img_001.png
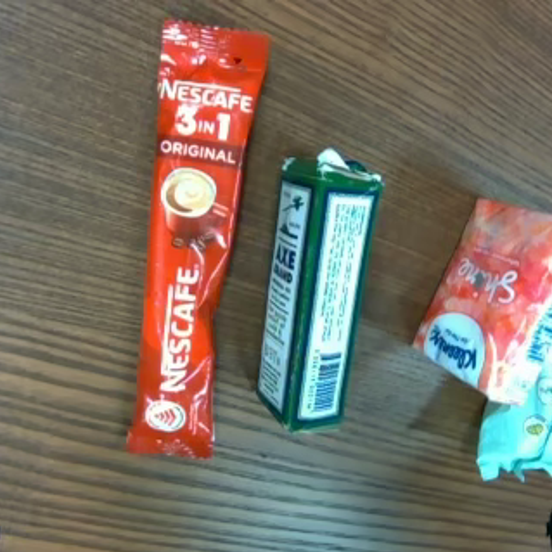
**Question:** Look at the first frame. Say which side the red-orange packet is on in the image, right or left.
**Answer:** right

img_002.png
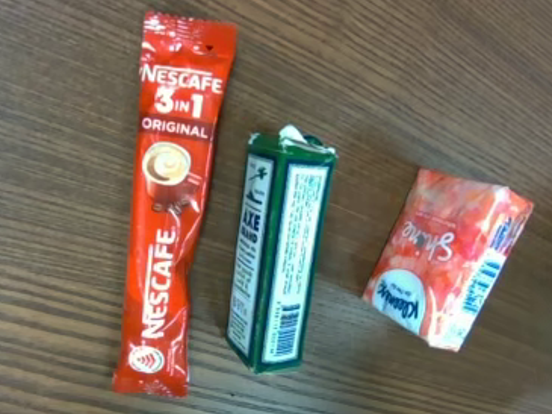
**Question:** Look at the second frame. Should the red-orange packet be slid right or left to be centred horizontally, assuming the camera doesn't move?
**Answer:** right

